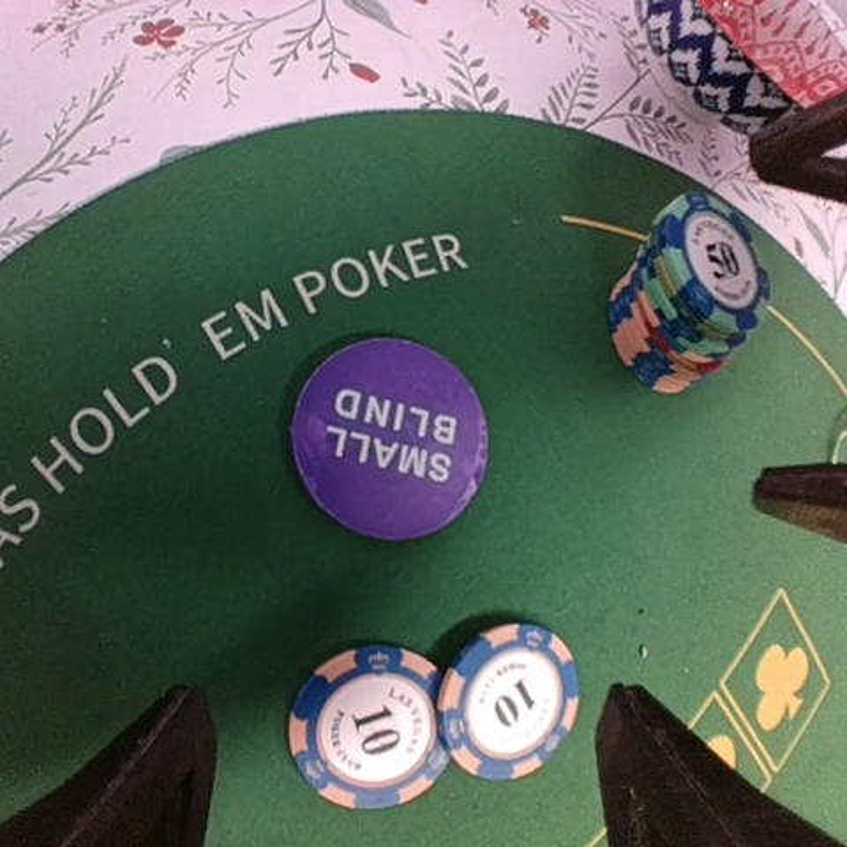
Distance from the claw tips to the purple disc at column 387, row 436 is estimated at 0.063 meters.
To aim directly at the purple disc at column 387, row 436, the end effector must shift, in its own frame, up.
